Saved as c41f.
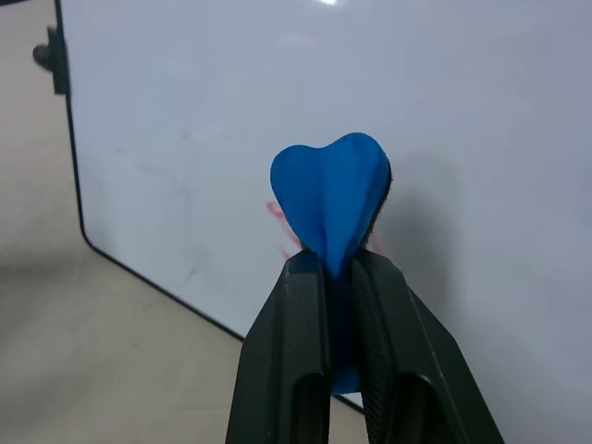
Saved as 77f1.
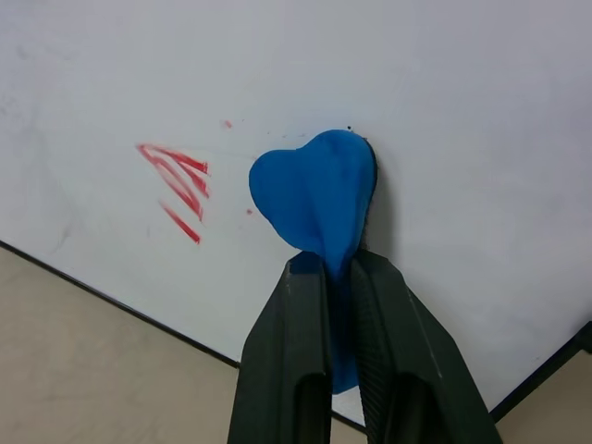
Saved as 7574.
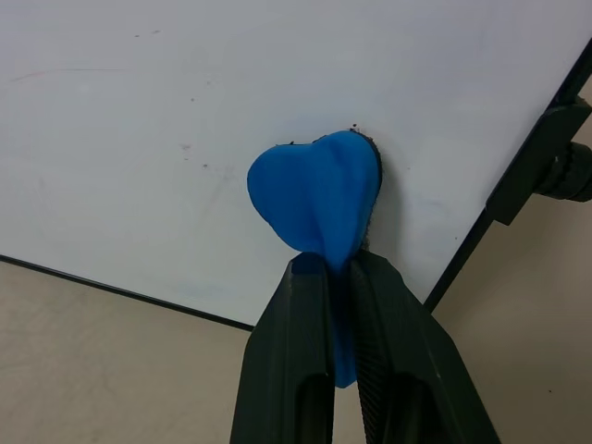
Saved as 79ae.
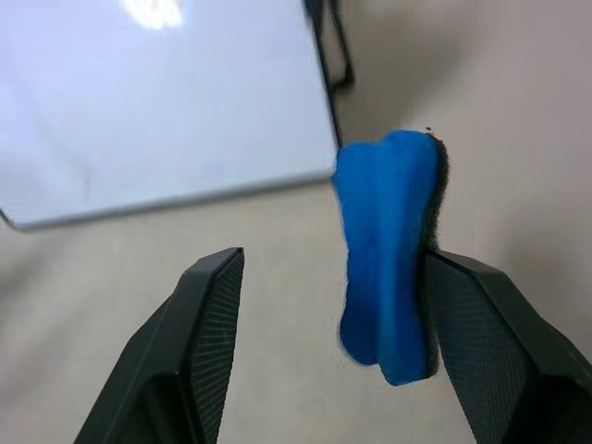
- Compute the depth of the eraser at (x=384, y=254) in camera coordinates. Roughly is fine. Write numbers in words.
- Nine centimetres
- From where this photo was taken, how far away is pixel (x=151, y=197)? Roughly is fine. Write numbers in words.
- Twenty-seven centimetres
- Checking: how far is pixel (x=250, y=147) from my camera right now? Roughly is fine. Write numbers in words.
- Twenty-three centimetres
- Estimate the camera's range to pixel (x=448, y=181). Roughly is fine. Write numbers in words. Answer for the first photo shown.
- Twelve centimetres
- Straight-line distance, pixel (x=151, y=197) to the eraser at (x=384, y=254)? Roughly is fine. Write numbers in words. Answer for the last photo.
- Twenty-one centimetres
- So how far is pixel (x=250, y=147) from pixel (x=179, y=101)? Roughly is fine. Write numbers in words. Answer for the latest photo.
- Five centimetres
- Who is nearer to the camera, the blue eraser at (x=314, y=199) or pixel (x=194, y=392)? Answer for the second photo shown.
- The blue eraser at (x=314, y=199)
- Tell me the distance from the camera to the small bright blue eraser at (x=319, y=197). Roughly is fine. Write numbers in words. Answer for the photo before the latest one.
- Nine centimetres
